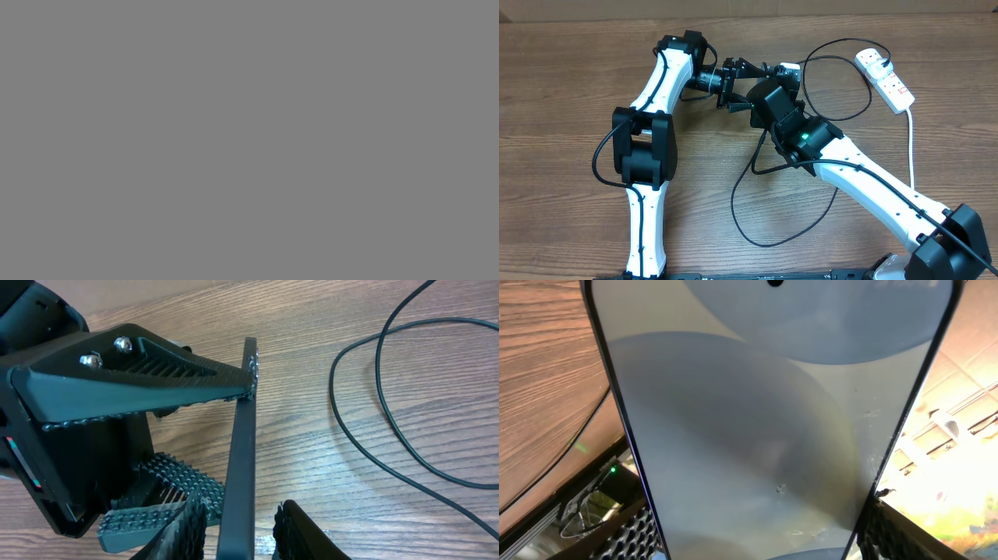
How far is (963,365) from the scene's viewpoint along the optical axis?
0.763m

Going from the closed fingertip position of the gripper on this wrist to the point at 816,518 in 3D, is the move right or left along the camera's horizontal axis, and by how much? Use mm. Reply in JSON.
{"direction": "right", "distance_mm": 24}

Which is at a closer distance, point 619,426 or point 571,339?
point 571,339

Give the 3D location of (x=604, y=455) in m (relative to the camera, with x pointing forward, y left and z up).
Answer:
(0.484, 0.278, -0.067)

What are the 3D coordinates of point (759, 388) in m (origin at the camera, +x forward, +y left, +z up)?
(0.065, -0.003, 0.008)

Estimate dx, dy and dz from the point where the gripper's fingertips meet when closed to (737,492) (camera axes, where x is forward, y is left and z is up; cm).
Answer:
(-1.3, 0.3, 1.0)

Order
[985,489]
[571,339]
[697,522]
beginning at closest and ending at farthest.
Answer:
[697,522] → [571,339] → [985,489]

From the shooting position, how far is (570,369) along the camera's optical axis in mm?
236

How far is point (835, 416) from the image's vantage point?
0.068 m

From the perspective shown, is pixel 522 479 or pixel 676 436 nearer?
pixel 676 436

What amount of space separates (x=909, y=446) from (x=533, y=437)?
3.500ft

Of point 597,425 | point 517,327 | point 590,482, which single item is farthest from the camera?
point 590,482

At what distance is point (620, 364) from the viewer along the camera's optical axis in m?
0.060

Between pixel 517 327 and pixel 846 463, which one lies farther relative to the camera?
pixel 517 327

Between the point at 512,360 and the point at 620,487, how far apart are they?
0.348 metres

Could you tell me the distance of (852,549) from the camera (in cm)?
9.5

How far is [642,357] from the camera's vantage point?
0.197 ft

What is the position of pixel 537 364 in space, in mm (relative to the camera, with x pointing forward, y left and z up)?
(196, 165, 44)

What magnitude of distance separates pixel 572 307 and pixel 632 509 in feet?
0.609

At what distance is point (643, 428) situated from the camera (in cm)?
7.0

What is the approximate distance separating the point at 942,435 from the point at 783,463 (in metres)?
1.050

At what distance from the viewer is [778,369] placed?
6.2 cm

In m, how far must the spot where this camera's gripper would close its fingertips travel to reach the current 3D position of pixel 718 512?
0.013

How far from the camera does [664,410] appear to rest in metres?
0.067

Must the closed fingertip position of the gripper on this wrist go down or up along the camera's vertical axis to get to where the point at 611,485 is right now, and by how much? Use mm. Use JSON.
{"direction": "down", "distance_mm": 87}
